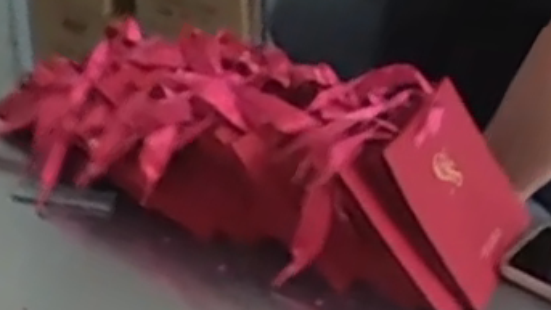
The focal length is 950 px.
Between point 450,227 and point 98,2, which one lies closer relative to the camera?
point 450,227

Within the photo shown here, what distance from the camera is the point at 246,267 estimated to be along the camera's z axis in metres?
0.74

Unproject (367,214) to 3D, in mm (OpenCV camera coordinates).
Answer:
(66, 43, 680)

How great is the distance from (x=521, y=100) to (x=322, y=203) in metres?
0.40

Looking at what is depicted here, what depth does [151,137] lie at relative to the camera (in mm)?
766

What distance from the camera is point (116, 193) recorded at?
0.79 meters

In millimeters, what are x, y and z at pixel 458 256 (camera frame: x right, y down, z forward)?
(138, 76, 713)

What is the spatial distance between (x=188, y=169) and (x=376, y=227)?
0.547 feet

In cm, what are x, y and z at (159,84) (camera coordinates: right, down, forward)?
(-9.6, -5.9, 79.8)

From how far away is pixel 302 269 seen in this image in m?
0.70

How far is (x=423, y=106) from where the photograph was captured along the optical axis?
0.74 m

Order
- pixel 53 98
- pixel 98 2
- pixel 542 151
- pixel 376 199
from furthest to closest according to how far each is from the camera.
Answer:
pixel 98 2, pixel 542 151, pixel 53 98, pixel 376 199

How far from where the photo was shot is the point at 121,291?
2.489 ft

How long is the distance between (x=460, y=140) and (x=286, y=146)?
0.14 metres

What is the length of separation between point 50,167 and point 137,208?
0.08 metres

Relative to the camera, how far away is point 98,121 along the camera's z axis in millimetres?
797

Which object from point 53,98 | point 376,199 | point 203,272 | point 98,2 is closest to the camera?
point 376,199

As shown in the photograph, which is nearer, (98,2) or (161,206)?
(161,206)

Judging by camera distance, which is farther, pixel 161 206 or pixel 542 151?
pixel 542 151

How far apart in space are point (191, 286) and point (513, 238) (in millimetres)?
260

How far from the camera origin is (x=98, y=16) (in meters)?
2.86

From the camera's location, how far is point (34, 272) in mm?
756

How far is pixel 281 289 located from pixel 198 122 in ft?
0.48
